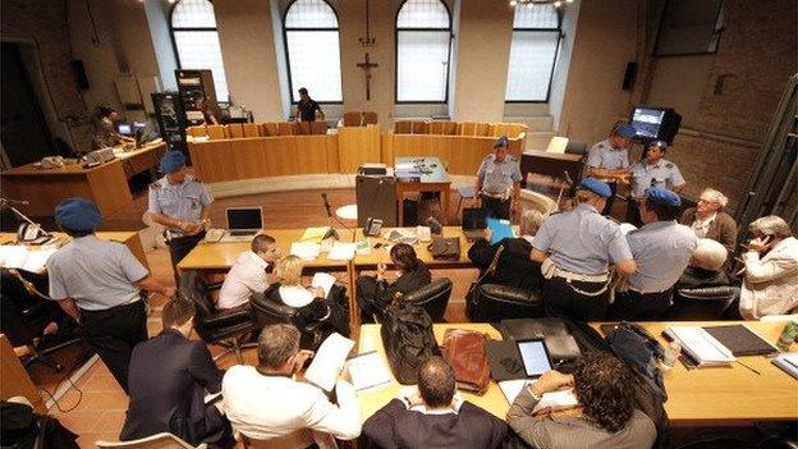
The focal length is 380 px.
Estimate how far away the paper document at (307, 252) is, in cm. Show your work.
Opposite edges: (290, 248), (320, 252)
True size ≈ 30.2 cm
Apparent size = sqrt((320 - 290)^2 + (252 - 248)^2) = 30 px
Depth = focal length * true size / apparent size = 380 * 30.2 / 30 = 382.5 cm
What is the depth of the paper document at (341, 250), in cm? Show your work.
Opposite edges: (328, 250), (355, 252)
True size ≈ 26.9 cm
Apparent size = sqrt((355 - 328)^2 + (252 - 250)^2) = 27 px
Depth = focal length * true size / apparent size = 380 * 26.9 / 27 = 378.6 cm
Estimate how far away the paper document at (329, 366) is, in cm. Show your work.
Opposite edges: (342, 335), (315, 386)
True size ≈ 32.6 cm
Apparent size = sqrt((342 - 315)^2 + (386 - 335)^2) = 58 px
Depth = focal length * true size / apparent size = 380 * 32.6 / 58 = 213.6 cm
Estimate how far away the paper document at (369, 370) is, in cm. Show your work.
Opposite edges: (350, 376), (387, 364)
True size ≈ 23.1 cm
Apparent size = sqrt((387 - 350)^2 + (376 - 364)^2) = 39 px
Depth = focal length * true size / apparent size = 380 * 23.1 / 39 = 225.1 cm
